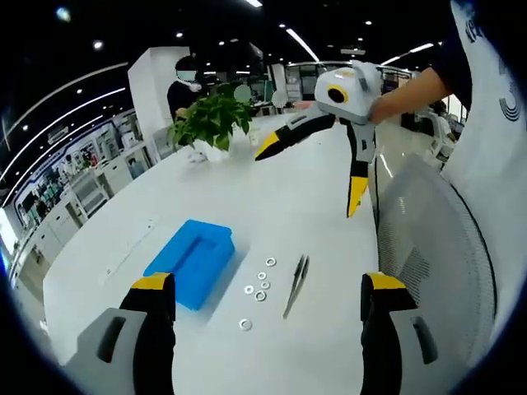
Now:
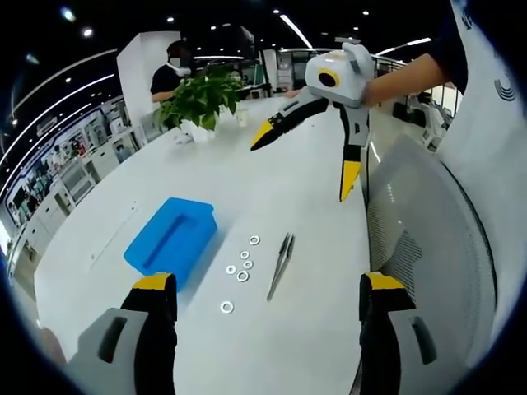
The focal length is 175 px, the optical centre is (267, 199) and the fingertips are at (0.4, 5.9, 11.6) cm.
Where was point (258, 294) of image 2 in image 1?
[274, 312]
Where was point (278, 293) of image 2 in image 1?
[293, 311]
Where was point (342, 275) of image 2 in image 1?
[351, 291]
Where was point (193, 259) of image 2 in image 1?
[212, 280]
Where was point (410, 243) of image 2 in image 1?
[418, 261]
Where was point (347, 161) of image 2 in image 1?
[355, 177]
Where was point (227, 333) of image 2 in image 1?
[245, 348]
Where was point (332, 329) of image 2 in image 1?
[343, 343]
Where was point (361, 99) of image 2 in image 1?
[368, 116]
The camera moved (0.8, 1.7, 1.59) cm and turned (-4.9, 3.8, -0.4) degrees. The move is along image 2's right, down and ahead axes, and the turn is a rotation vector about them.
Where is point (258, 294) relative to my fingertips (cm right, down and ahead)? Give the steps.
In image 1: (274, 312)
Lens distortion: too large to triangulate
Depth ≈ 22.2 cm
Right of the camera ≈ -1.3 cm
Down from the camera ≈ 13.6 cm
From the fingertips = (right, down, depth) - fingertips = (-1.3, 13.6, 22.2) - (0.4, 5.9, 11.6) = (-1.7, 7.7, 10.6) cm
Between the fingers? no
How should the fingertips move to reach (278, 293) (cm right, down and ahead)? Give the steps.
In image 1: (293, 311)
Lens distortion: too large to triangulate
Depth ≈ 22.0 cm
Right of the camera ≈ 1.6 cm
Down from the camera ≈ 13.3 cm
From the fingertips = (right, down, depth) - fingertips = (1.6, 13.3, 22.0) - (0.4, 5.9, 11.6) = (1.2, 7.4, 10.4) cm
Between the fingers? no
